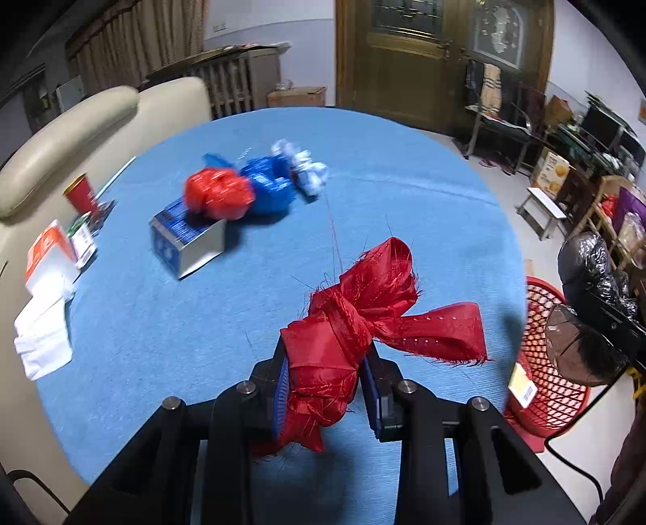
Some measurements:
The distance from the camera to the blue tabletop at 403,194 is 0.31m.
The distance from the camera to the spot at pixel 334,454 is 0.14m.
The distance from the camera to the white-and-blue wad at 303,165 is 0.29m.
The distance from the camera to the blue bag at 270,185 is 0.25m.
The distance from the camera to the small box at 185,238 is 0.22m.
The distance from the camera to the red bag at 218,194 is 0.20m.
